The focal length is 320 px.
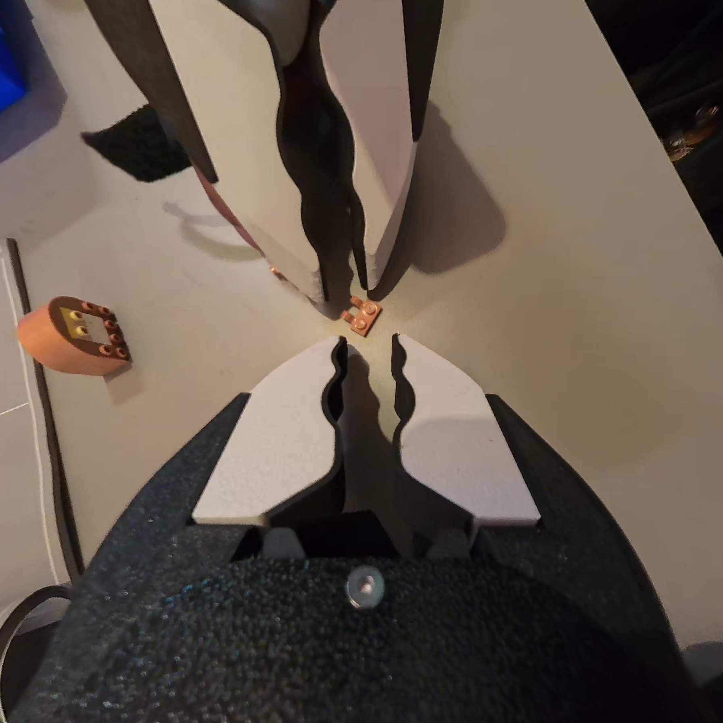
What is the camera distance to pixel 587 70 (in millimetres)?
154

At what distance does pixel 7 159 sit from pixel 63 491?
192mm

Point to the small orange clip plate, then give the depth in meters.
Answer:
(362,316), 0.150 meters

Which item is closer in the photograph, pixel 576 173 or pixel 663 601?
pixel 663 601

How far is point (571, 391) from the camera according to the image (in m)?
0.135

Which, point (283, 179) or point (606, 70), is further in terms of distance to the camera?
point (606, 70)

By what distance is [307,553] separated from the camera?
14.0cm

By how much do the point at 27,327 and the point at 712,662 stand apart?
298mm

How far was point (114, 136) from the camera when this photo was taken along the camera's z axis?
0.434ft

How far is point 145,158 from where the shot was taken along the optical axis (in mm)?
139

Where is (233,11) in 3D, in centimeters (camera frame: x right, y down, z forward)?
(-3.3, -9.1, 8.7)

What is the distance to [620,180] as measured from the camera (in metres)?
0.144

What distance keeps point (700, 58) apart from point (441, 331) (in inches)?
6.21

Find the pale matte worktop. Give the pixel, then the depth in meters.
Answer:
(528, 272), 0.145 meters

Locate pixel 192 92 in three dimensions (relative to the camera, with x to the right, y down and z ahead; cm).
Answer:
(-4.6, -7.4, 9.2)

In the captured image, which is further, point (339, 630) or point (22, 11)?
point (22, 11)

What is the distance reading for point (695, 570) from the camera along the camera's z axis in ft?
0.391

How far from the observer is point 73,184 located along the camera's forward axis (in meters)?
0.187
